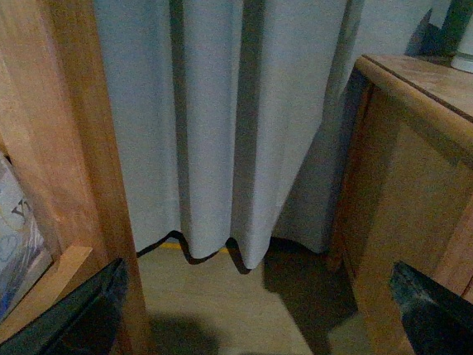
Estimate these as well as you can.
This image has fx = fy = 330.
Is the wooden post at (x=54, y=165) positioned to the left or right of the gripper in this frame?
Answer:
left
Along the approach axis only, how far from the fingertips to the wooden post at (x=54, y=165)? Measure in millimeters.
Answer:
187 millimetres
